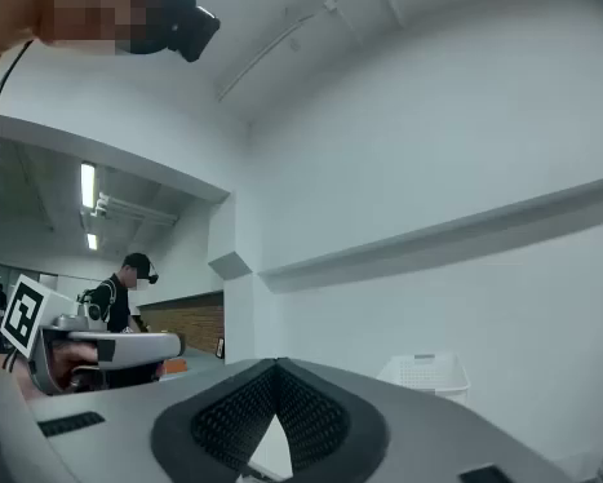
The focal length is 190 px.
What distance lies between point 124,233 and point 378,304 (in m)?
5.75

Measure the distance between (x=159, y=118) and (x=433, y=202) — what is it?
1876mm

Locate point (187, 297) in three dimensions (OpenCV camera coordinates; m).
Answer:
(-1.505, 0.732, 2.260)

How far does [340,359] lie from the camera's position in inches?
39.23

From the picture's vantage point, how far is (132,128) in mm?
992

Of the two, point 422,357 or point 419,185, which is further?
point 419,185

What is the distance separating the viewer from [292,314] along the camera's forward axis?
50.17 inches

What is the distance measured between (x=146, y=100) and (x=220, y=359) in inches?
95.28

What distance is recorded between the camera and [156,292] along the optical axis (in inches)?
124.92

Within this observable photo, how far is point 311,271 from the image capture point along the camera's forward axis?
1.26 m

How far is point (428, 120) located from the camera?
82.9 centimetres

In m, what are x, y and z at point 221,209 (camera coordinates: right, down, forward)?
(-0.665, -0.276, 1.552)

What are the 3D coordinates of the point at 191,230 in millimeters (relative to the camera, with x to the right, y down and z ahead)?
(-1544, -181, 2513)

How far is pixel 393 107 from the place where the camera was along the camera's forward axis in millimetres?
961

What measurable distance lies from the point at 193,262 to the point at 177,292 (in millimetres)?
652

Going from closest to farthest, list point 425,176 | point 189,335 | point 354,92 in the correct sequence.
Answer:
point 425,176, point 354,92, point 189,335

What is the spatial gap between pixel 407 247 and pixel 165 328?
401.6 centimetres

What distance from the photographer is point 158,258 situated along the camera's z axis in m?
3.48

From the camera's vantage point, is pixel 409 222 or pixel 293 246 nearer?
pixel 409 222

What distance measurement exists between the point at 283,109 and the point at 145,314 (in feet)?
19.25

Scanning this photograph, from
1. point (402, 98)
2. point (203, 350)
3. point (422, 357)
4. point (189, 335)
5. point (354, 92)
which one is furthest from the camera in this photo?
point (189, 335)

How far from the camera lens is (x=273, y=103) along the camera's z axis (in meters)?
1.79
